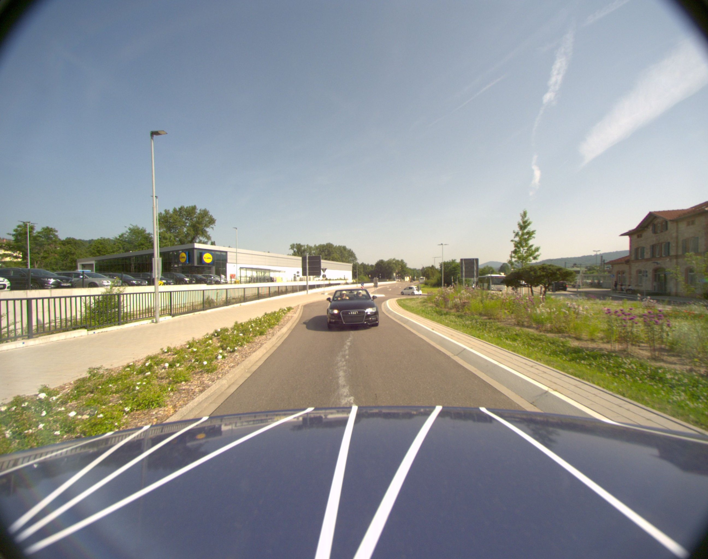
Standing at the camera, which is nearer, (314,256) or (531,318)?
(531,318)

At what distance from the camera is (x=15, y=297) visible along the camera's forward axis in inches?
495

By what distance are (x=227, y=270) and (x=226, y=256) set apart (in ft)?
8.70

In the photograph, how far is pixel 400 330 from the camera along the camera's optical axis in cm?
832

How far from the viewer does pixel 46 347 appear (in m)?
7.06

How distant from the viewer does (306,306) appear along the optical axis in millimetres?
19188

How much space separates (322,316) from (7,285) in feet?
55.1

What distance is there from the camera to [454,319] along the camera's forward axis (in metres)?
10.4

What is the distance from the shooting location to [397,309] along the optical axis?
1351 centimetres

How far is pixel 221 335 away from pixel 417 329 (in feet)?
20.1

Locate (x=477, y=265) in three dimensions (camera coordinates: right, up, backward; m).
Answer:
(21.95, 3.06, -44.58)

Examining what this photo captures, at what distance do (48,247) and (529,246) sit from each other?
9730cm

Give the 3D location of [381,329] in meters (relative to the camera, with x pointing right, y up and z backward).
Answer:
(0.92, -1.65, -8.61)

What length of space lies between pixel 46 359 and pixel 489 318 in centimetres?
1311

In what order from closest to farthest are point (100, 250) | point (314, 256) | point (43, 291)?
point (43, 291) < point (314, 256) < point (100, 250)

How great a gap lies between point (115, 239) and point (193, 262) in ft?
175

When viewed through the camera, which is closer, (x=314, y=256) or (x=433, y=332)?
(x=433, y=332)

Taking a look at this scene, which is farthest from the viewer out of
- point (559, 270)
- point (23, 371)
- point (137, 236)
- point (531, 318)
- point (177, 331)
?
point (137, 236)

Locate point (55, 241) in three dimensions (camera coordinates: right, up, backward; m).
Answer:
(-73.99, 9.92, -61.30)

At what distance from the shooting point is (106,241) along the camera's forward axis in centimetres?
6828

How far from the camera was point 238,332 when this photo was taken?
857cm

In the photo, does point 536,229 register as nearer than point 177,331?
No

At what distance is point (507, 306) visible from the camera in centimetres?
1081
